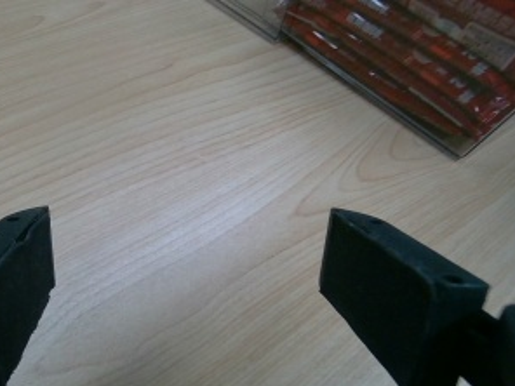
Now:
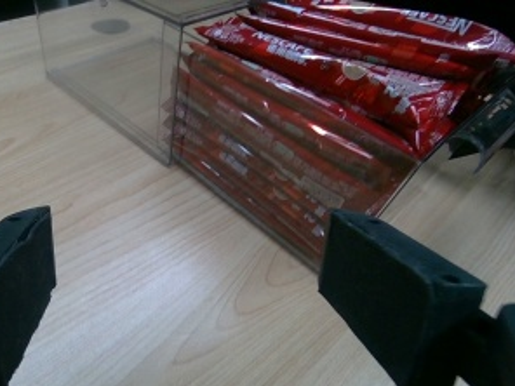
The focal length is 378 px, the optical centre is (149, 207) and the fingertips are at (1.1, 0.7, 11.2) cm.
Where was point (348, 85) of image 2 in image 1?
out of view
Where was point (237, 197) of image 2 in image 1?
[357, 72]
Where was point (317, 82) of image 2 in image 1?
out of view
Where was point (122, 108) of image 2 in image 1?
out of view
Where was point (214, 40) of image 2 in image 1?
out of view
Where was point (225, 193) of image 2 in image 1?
[341, 70]
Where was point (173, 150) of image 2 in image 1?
[282, 23]
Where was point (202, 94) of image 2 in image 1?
out of view
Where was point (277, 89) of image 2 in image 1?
out of view
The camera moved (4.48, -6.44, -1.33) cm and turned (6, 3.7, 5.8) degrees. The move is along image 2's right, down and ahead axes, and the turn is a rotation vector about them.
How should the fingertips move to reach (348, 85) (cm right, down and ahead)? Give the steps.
Match in image 1: out of view, so can't triangulate
Depth ~ 18.9 cm
Right of the camera ~ 10.1 cm
Down from the camera ~ -6.2 cm
Offset = (right, down, depth) - fingertips = (10.1, -6.2, 18.9) - (1.1, 0.7, 11.2) = (9.0, -6.9, 7.7) cm
Between the fingers? no
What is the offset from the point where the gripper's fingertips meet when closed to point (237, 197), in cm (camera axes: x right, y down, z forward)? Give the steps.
Match in image 1: (357, 72)
Lens distortion: small
Corrected for the turn = (357, 72) rotated by (-6, -3.7, -5.8) degrees = (308, 101)
Parallax in y = 101 - 197 = -96 px
Pixels from centre = 101 - 207 = -106 px
Depth = (focal length * move down - pixels from centre * move ahead) / parallax = (378 * (-6.44) - (-106) * (-1.33)) / (-96) = (-2434.32 - 140.98) / (-96) = -2575.3 / (-96) = 26.8 cm
Right of the camera = (x - centre x) * depth / focal length = (237 - 149) * 26.8 / 378 = 6.2 cm
Down from the camera = (y - centre y) * depth / focal length = (197 - 207) * 26.8 / 378 = -0.7 cm
Offset = (right, down, depth) - fingertips = (6.2, -0.7, 26.8) - (1.1, 0.7, 11.2) = (5.1, -1.4, 15.6) cm
Between the fingers? no
